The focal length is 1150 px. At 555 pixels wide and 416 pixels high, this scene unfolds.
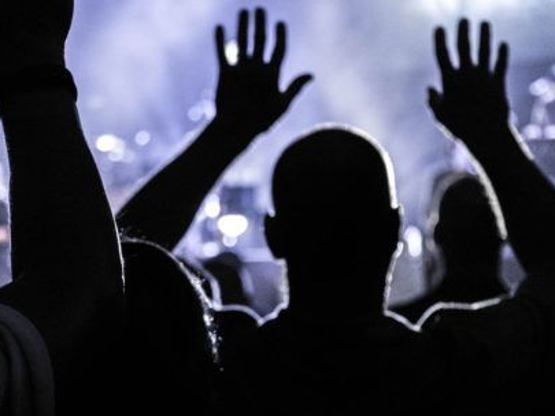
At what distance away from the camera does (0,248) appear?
416 inches

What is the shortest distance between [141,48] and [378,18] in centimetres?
367

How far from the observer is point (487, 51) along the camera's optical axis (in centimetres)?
252

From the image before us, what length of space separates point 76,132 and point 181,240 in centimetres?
103

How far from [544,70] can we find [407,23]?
186 cm

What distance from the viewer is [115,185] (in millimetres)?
14349

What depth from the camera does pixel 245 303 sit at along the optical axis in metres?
4.67

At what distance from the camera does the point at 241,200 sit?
14345 millimetres

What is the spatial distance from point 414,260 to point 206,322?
1026 centimetres

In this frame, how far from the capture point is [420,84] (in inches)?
606

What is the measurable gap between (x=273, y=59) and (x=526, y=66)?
12.9m

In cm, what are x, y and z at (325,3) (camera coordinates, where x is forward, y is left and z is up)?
(1562, -65, 277)

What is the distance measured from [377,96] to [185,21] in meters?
2.96

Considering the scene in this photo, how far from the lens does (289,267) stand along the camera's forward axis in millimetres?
2070

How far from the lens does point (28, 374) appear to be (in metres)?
1.02

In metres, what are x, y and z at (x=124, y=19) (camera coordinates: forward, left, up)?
(16.40, 2.19, 2.69)

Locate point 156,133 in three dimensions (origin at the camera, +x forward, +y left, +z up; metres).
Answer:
(16.96, 1.78, 1.10)

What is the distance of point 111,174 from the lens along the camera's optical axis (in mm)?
14860
